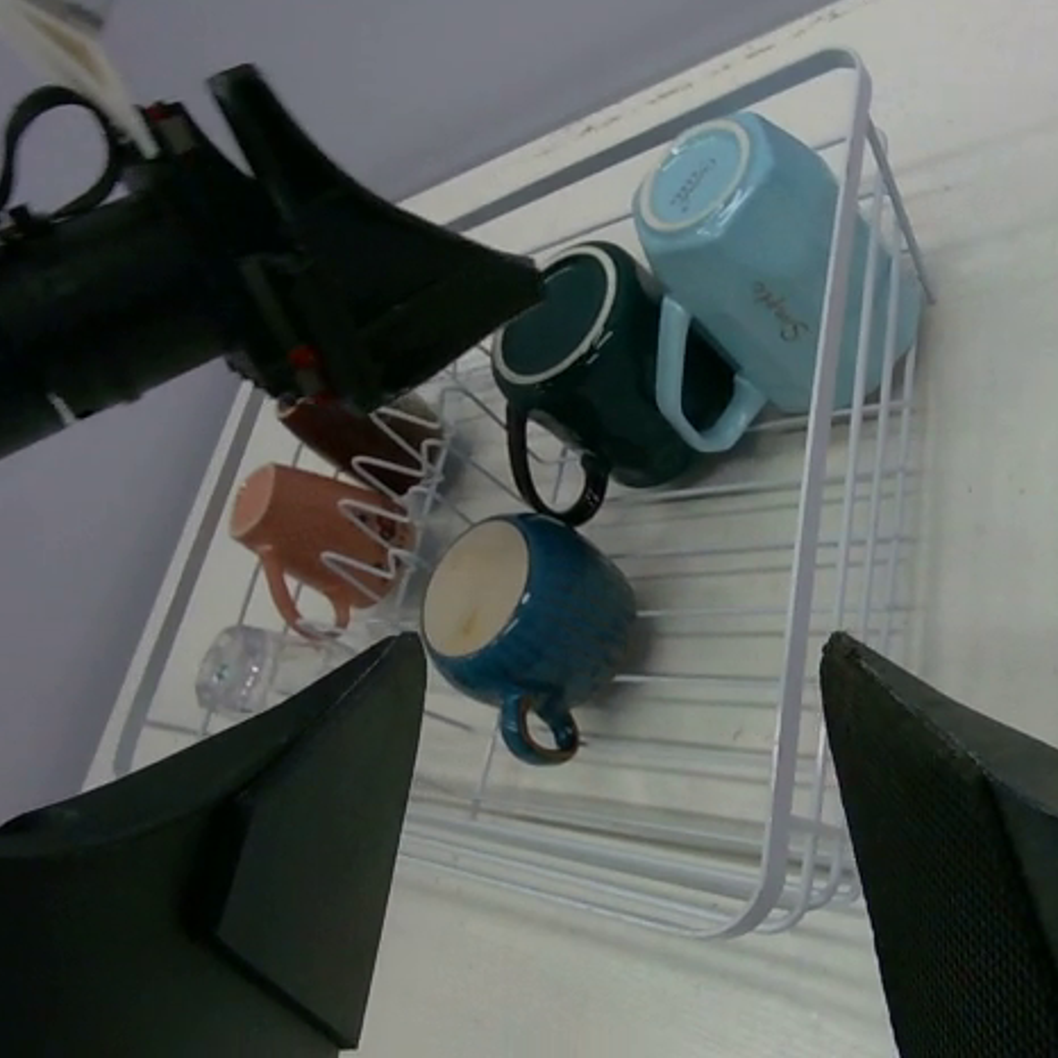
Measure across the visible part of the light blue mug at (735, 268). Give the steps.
True size ≈ 13.3 cm
Opposite edges: (735, 114), (735, 441)
Apparent size = 441 − 114 = 327 px
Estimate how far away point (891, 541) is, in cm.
36.0
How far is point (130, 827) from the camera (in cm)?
7.1
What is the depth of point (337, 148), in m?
0.815
